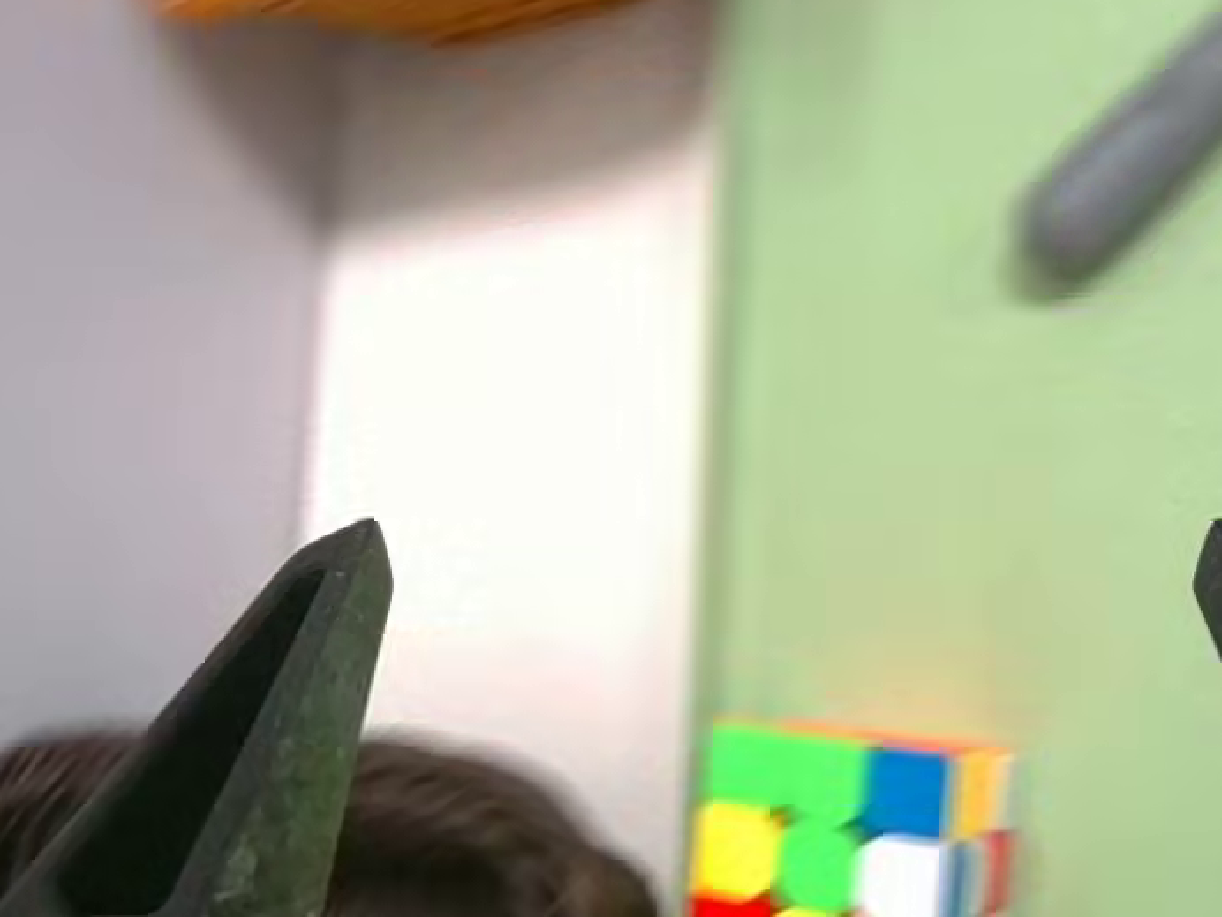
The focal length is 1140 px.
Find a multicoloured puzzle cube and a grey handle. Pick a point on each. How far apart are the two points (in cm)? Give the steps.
Multicoloured puzzle cube: at (850, 845), depth ≈ 23.4 cm
Grey handle: at (1116, 174), depth ≈ 25.9 cm
Offset across the image ≈ 16.1 cm
Depth offset = 25.9 − 23.4 = 2.5 cm
Total distance = √(offset across the image² + depth offset²) = √(16.1² + 2.5²) = 16.3 cm
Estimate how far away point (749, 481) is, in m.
0.318
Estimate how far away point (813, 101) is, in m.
0.325
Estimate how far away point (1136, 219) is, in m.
0.263
